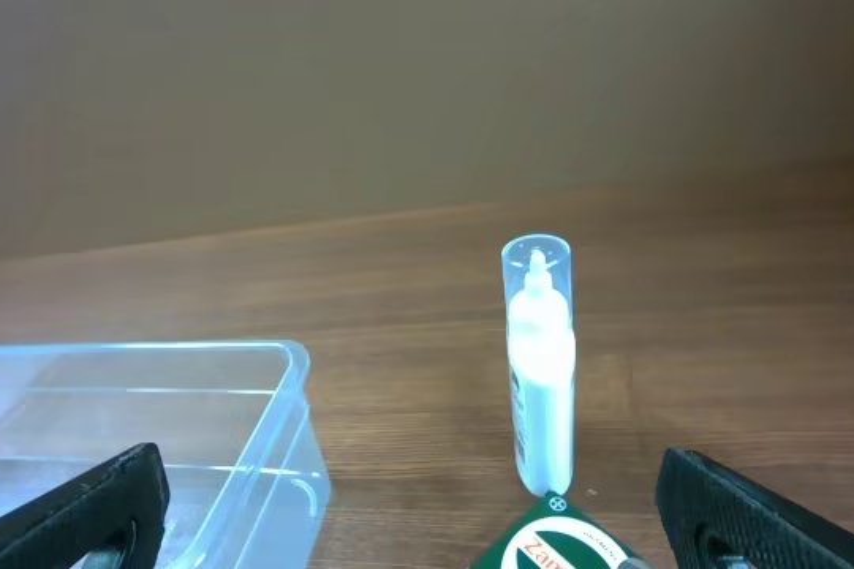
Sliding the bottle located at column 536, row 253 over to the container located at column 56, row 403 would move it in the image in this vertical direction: down.
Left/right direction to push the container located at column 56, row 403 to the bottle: right.
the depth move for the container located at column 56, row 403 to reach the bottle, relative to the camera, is closer
